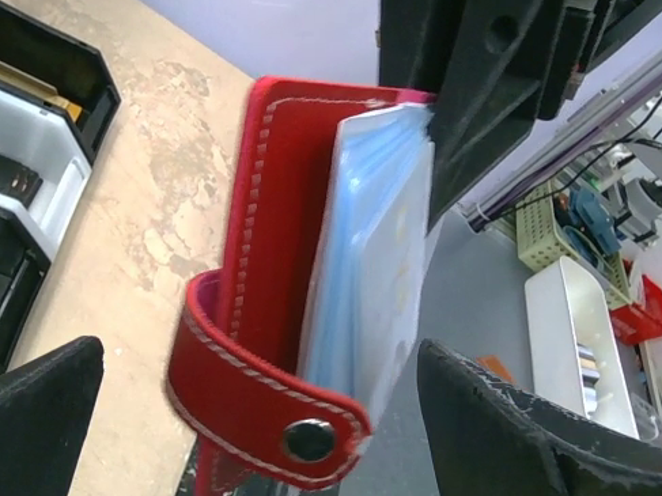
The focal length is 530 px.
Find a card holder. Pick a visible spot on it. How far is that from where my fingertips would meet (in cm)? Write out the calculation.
Where the fingertips would meet: at (260, 350), depth ≈ 14.8 cm
Card holder: at (263, 420), depth ≈ 9.4 cm
Forward = object depth - fingertip depth = 9.4 - 14.8 = -5.4 cm
Right of the fingertips ≈ 0.3 cm
Down from the fingertips ≈ 0.4 cm
Total distance = sqrt(forward^2 + right^2 + down^2) = sqrt((-5.4)^2 + 0.3^2 + 0.4^2) = 5.4 cm
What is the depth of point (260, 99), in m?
0.097
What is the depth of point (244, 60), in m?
0.862
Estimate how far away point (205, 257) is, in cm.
58.9
